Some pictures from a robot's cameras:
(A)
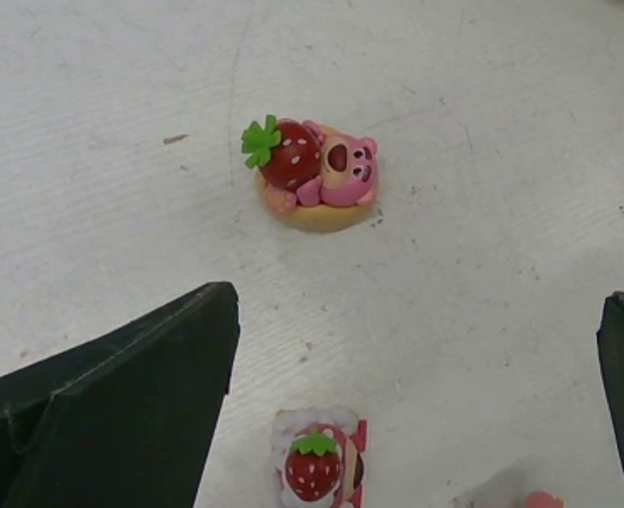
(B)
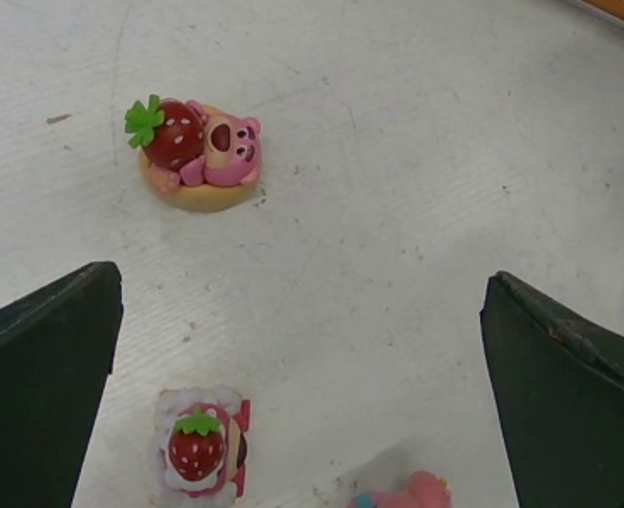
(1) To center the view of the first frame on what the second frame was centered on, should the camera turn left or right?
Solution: right
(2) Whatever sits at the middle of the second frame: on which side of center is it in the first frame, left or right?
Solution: right
